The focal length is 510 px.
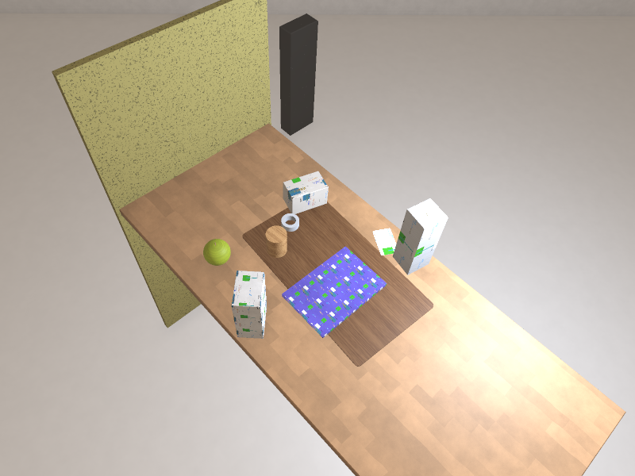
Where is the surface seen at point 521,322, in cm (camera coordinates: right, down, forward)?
(87.1, 36.2, 218.5)

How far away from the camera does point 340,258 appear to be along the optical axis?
4.573ft

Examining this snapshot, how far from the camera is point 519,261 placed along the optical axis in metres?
2.369

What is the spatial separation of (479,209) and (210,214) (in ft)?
5.052

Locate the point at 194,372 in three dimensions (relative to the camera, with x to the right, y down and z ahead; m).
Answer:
(-0.479, 0.525, 1.992)

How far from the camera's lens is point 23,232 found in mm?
2336

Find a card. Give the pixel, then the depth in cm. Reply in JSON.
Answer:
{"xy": [385, 241], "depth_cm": 144.4}

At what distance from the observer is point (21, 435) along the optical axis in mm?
1828

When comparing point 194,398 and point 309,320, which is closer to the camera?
point 309,320

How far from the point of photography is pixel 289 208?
1.489 metres

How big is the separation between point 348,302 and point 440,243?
47.53 inches

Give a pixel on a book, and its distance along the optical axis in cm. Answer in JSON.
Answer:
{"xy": [333, 291], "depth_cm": 133.3}

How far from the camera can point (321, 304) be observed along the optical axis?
1.309m

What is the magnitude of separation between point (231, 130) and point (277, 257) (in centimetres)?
46.8

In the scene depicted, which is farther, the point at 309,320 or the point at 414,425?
the point at 309,320

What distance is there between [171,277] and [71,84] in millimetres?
897

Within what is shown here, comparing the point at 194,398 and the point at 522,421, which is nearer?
the point at 522,421

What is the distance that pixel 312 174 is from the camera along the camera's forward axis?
1481 millimetres

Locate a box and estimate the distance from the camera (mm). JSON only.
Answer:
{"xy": [305, 193], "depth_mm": 1438}

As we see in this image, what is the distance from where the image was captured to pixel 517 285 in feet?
7.516
